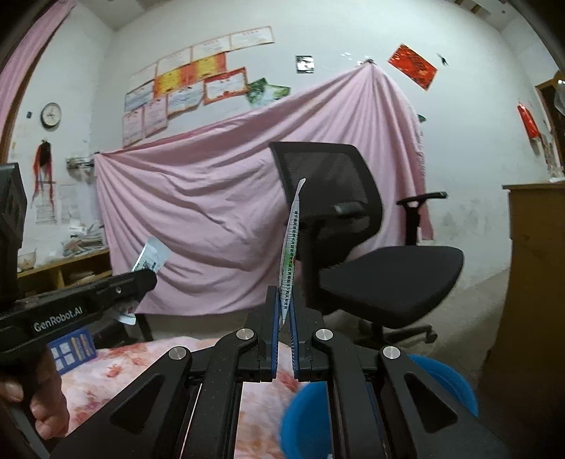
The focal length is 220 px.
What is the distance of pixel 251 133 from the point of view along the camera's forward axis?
1.006 metres

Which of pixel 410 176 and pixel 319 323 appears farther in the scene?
pixel 410 176

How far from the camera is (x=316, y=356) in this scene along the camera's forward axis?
0.233ft

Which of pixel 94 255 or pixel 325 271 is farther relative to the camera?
pixel 94 255

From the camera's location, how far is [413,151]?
0.868 meters

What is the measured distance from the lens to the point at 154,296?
106.7cm

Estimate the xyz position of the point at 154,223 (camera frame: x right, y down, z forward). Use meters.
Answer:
(-0.696, -0.069, 1.053)

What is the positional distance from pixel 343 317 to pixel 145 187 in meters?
1.351

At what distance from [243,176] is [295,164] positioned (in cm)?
39.3

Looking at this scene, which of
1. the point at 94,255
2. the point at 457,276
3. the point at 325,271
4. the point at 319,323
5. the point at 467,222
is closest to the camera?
the point at 319,323

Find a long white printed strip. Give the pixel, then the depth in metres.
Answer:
(290, 258), 0.113 metres

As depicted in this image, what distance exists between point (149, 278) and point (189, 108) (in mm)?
1288

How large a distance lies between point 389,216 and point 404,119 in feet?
1.731

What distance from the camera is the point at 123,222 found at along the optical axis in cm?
104.5

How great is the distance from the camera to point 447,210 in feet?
3.380

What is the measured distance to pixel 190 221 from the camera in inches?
41.81

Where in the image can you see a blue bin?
[445,381]

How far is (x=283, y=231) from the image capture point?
1.044m

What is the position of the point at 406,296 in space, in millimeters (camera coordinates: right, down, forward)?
(272, 131, 399)
